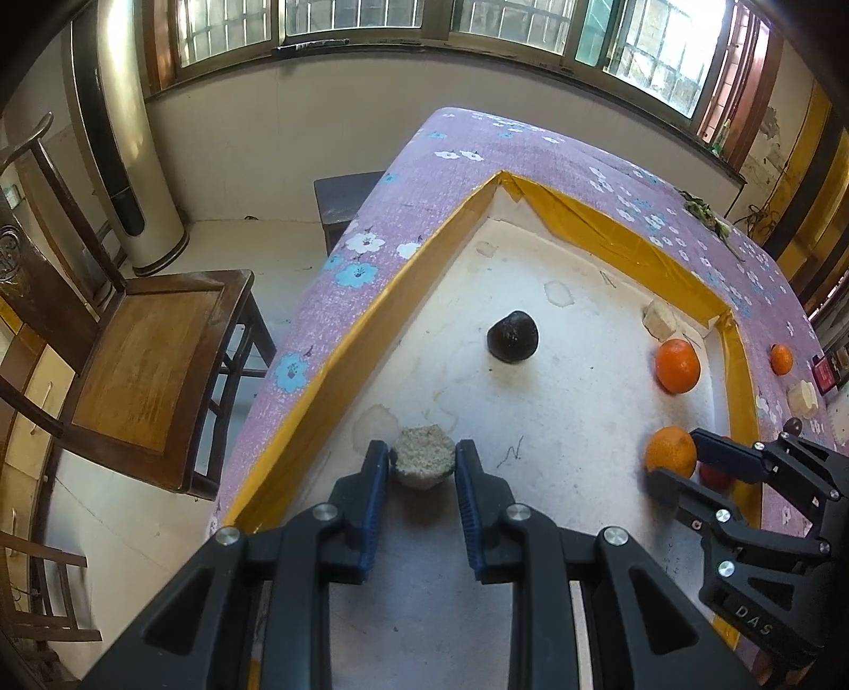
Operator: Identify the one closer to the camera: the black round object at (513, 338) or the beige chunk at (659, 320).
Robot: The black round object
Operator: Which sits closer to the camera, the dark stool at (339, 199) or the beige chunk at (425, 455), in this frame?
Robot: The beige chunk
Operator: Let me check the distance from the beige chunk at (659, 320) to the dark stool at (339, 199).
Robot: 75.9cm
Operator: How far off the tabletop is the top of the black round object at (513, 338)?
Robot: 1.9cm
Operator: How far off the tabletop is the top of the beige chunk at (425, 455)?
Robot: 2.0cm
